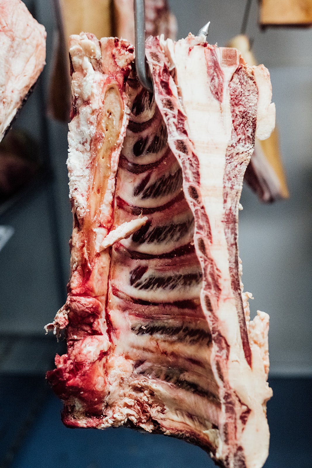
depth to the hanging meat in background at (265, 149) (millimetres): 1137
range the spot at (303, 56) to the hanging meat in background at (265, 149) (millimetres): 306
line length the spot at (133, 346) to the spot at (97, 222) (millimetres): 134
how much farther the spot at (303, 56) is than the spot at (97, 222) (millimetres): 703
